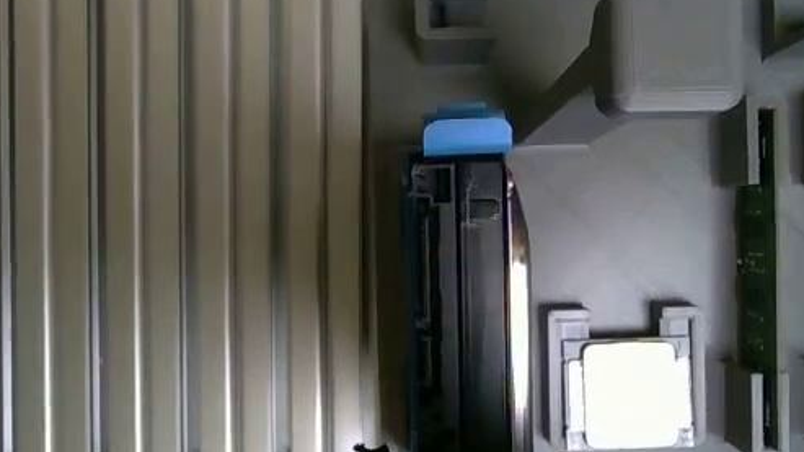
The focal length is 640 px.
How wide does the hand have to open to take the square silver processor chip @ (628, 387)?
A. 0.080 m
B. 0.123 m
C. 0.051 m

C

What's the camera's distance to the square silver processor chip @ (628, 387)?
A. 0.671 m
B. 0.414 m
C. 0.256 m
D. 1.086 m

C

